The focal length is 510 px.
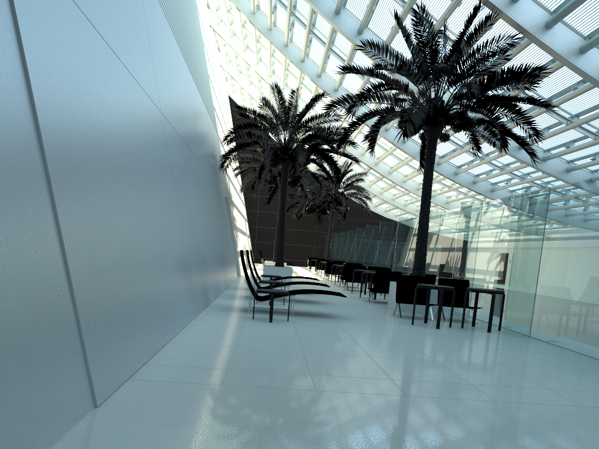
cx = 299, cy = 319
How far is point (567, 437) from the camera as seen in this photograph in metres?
3.77

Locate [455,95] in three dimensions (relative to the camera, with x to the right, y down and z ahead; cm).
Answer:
(380, -544, 1239)

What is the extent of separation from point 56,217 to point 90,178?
0.92 meters

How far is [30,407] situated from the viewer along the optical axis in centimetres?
272

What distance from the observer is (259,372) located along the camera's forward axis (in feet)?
16.4

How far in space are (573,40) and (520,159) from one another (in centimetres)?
664

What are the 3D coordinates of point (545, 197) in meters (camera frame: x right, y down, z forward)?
(4.30, -2.13, 8.91)

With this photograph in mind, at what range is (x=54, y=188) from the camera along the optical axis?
342cm

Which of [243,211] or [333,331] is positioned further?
[243,211]

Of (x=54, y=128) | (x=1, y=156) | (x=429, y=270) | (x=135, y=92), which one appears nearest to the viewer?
(x=1, y=156)

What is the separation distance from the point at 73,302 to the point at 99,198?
1245mm

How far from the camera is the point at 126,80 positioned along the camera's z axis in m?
5.99

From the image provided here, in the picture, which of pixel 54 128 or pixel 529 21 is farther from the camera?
pixel 529 21

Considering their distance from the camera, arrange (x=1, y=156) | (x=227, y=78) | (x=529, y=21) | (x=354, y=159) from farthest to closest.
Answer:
(x=227, y=78), (x=354, y=159), (x=529, y=21), (x=1, y=156)

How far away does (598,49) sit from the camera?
37.4ft

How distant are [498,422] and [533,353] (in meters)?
3.95

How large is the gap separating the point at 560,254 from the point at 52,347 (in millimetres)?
8007

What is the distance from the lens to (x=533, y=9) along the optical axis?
1118 centimetres

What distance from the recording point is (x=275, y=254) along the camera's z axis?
77.1ft

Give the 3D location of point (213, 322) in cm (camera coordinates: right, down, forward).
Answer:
(-135, 5, 801)

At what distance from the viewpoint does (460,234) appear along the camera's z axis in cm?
1177

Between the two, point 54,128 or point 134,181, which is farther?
point 134,181

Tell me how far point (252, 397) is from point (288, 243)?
38644 millimetres
